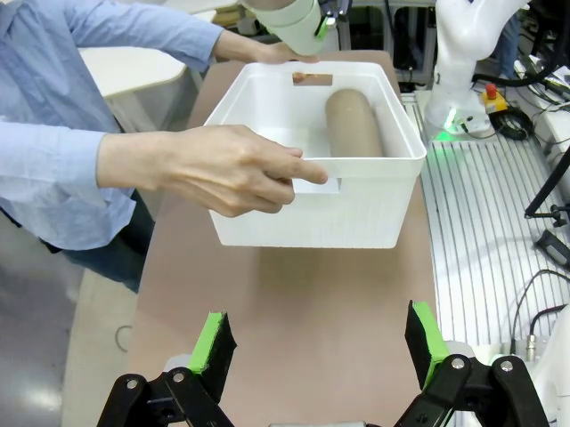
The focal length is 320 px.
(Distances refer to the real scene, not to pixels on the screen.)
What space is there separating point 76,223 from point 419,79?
1.964 meters

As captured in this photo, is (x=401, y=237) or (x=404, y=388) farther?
(x=401, y=237)

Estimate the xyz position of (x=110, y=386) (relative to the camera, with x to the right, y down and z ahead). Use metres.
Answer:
(-0.944, 0.903, 1.405)

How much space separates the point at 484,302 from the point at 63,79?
100.4 cm

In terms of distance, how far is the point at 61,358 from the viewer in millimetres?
1507

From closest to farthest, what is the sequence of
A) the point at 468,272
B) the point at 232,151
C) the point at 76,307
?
the point at 232,151
the point at 468,272
the point at 76,307

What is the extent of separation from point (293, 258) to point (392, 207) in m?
0.293

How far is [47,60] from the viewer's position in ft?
1.357

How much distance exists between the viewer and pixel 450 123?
2.828 ft

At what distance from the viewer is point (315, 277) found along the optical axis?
600 mm

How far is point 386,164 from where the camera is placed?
12.64 inches

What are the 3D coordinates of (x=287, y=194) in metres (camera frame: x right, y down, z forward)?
(0.001, -0.022, 0.287)

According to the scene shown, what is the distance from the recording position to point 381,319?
539 mm

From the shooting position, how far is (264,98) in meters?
0.591

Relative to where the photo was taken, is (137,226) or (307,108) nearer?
(307,108)

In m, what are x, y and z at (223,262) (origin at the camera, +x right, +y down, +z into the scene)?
(-0.127, 0.088, 0.644)

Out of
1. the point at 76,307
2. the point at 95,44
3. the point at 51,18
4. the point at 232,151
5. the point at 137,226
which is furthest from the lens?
the point at 76,307

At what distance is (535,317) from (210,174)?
29.70 inches

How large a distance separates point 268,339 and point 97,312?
156.0 cm

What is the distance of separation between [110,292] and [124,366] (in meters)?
0.461

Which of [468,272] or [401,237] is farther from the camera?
[468,272]

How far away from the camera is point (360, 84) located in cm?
54.0

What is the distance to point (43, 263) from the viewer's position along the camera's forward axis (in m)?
1.868
